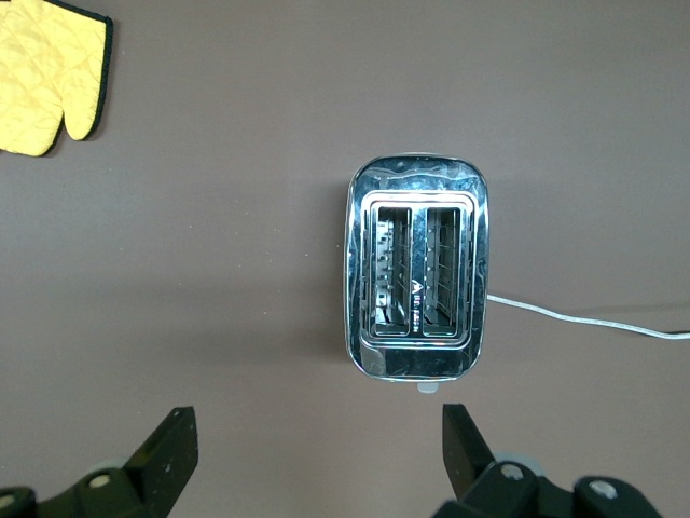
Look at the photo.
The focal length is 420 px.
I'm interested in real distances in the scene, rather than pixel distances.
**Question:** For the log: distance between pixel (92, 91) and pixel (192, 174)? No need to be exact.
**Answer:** 19 cm

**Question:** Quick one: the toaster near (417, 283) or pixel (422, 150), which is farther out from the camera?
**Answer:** pixel (422, 150)

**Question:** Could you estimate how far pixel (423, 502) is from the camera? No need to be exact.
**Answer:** 65 cm

